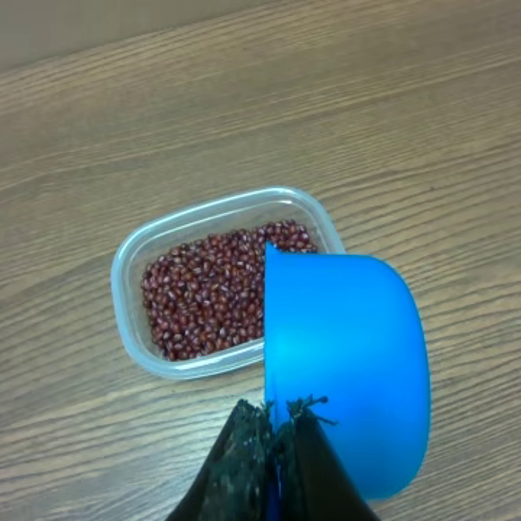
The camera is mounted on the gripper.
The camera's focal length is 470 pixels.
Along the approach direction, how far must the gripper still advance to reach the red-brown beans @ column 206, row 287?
0.230 m.
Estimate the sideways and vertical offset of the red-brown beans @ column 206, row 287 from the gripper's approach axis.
Left 0.059 m and down 0.090 m.
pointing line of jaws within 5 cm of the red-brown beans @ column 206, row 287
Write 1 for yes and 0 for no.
0
